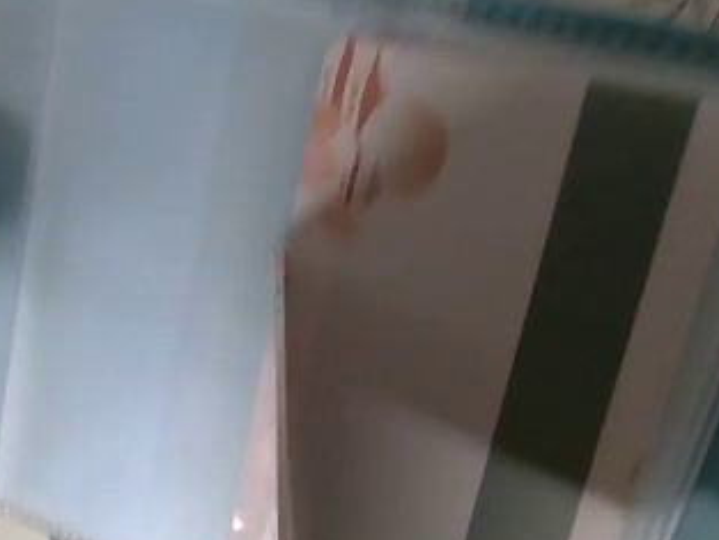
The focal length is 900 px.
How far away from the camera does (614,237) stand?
4.51 inches

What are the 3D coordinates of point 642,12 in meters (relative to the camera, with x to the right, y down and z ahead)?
(0.035, -0.032, 0.119)

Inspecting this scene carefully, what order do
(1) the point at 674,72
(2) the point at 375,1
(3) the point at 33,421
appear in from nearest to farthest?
(1) the point at 674,72 → (2) the point at 375,1 → (3) the point at 33,421

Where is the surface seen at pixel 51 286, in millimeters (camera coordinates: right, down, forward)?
(-53, 3, 151)

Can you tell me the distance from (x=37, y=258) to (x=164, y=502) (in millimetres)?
48

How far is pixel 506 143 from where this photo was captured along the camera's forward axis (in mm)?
119

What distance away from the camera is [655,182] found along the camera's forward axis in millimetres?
112

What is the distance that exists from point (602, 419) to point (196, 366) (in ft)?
0.198

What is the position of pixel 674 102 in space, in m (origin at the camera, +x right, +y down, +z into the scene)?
(0.037, -0.020, 0.111)

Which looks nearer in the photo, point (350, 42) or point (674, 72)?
point (674, 72)

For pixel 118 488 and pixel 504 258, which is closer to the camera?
pixel 504 258

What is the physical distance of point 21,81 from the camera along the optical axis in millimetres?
157

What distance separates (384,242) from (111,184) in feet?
0.168

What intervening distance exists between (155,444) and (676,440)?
79 millimetres

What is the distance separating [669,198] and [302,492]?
0.209 ft

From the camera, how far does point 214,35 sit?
0.143 m

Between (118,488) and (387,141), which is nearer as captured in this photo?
(387,141)

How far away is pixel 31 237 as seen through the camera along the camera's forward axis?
6.02 inches

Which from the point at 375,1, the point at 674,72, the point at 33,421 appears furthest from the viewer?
the point at 33,421

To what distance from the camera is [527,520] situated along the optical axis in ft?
0.395

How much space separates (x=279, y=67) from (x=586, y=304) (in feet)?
0.193

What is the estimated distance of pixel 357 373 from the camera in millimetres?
128

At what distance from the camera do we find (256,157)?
0.138 m
